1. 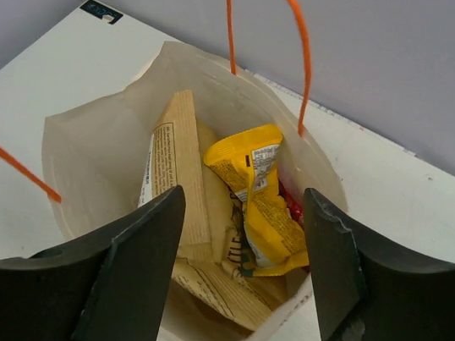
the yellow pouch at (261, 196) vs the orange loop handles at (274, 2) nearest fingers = yellow pouch
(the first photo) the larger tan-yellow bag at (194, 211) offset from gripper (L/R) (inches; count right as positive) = -1.6
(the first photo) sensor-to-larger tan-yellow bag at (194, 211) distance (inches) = 9.8
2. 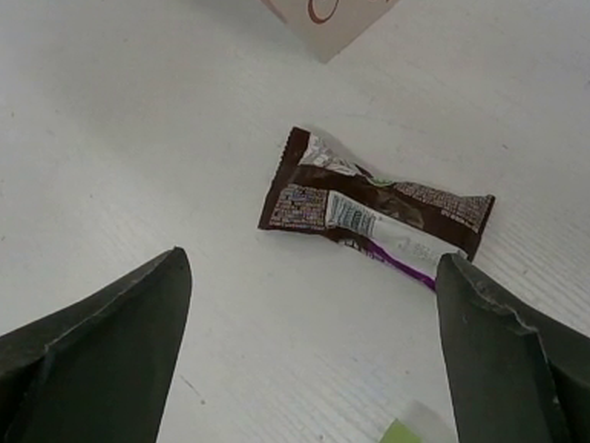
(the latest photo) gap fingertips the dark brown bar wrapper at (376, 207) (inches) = 6.5
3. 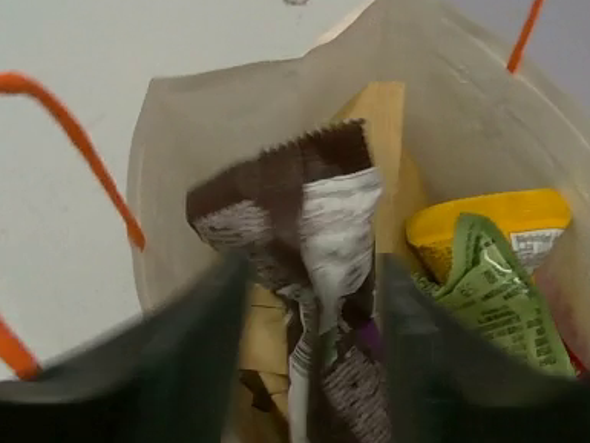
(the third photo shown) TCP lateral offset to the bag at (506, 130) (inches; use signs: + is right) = +3.0
